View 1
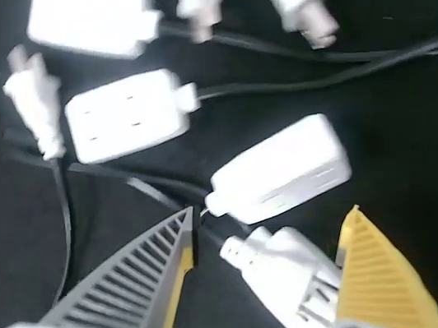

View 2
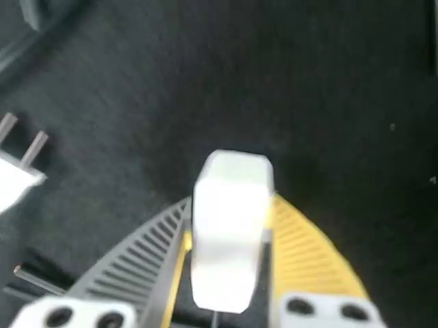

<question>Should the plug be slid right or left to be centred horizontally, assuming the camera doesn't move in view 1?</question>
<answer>Right.</answer>
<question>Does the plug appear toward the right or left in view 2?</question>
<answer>Left.</answer>
